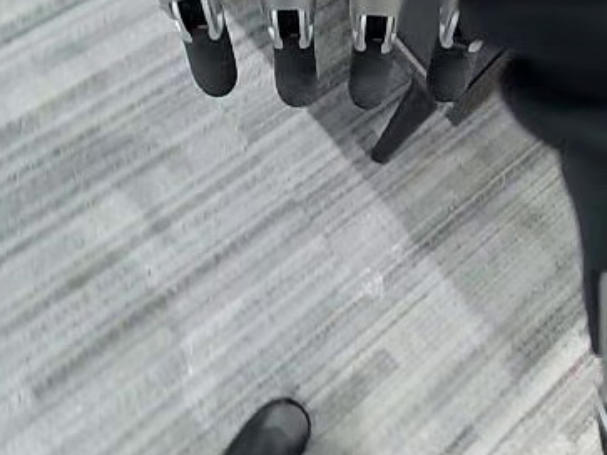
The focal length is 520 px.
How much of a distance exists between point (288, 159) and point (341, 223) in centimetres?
10.4

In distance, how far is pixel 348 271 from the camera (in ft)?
2.085

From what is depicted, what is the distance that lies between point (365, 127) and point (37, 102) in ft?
1.278

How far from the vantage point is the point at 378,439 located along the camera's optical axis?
23.78 inches

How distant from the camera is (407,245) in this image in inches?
25.40

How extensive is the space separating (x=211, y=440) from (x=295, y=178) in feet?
1.012

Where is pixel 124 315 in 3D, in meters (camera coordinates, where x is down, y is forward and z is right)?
(0.095, 0.612, -0.195)

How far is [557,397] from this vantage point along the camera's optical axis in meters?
0.623

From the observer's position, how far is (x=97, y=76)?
65.7 centimetres

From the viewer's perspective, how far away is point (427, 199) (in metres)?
0.656

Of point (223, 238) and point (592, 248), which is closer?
point (592, 248)

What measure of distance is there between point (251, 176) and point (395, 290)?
225 millimetres

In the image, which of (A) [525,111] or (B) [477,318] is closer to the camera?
(A) [525,111]

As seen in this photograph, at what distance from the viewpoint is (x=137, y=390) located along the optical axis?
1.968 feet

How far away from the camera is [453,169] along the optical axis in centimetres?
66.5

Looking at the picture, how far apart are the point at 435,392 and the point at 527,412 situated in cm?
11.7

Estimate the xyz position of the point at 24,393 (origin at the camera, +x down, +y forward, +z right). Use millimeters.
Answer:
(171, 593, -286)

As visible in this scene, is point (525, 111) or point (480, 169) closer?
point (525, 111)

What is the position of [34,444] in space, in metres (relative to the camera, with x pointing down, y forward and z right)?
(0.219, 0.586, -0.271)

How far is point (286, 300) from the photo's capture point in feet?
2.051

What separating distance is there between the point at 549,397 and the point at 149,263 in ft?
1.646
